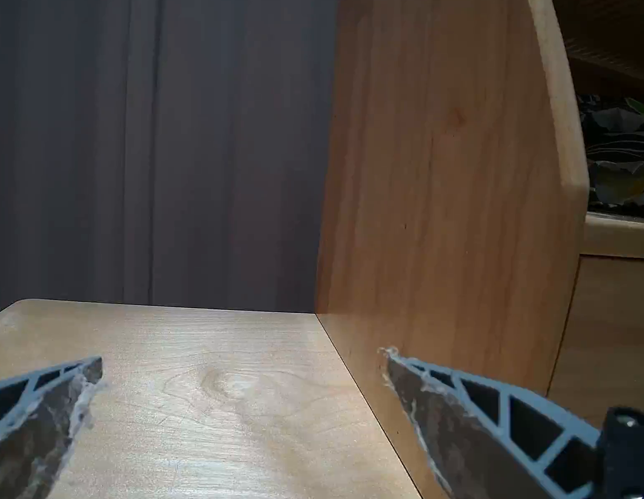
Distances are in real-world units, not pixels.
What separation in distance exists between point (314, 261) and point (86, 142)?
0.610m

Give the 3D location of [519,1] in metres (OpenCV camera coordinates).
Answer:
(0.087, -0.105, 0.167)

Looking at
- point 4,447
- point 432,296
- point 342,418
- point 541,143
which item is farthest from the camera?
point 342,418

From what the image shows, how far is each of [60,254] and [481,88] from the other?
0.967m

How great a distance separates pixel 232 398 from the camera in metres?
0.310

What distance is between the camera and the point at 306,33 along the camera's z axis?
0.932 m

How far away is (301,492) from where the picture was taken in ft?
0.735

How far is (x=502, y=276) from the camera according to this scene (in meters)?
0.183

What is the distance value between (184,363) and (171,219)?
631mm

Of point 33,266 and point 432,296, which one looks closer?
point 432,296

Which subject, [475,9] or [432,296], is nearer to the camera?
[475,9]

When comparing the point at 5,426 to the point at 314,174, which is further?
the point at 314,174

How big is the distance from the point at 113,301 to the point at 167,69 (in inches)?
22.37

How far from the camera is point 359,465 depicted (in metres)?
0.254

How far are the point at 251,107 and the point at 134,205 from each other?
0.359 metres

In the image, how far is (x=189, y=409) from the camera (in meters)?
0.287

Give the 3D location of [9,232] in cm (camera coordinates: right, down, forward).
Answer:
(-73.4, -4.2, 82.8)

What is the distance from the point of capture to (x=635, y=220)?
0.171m

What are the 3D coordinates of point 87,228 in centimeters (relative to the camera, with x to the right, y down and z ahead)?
(-54.7, -5.2, 87.4)

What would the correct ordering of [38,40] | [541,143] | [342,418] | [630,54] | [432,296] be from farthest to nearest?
[38,40] → [630,54] → [342,418] → [432,296] → [541,143]

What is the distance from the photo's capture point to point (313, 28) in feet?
3.066

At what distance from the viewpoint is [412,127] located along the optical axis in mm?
276

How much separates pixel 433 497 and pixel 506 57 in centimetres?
22.6
